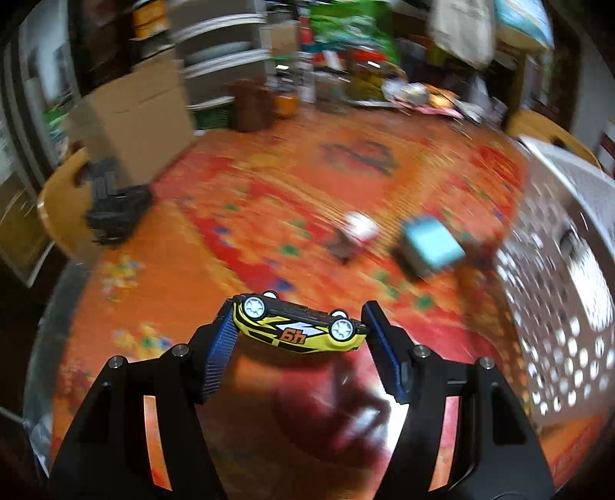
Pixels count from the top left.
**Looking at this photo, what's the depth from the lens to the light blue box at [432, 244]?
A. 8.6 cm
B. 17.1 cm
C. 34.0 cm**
B

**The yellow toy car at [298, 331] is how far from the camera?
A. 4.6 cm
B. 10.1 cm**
B

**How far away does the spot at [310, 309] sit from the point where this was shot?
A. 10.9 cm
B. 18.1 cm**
A

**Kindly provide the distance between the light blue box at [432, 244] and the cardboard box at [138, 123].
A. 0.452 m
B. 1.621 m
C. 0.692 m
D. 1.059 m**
A

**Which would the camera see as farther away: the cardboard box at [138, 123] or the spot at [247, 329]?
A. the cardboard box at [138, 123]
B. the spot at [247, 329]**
A

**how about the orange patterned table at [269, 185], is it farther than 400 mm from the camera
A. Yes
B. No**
B

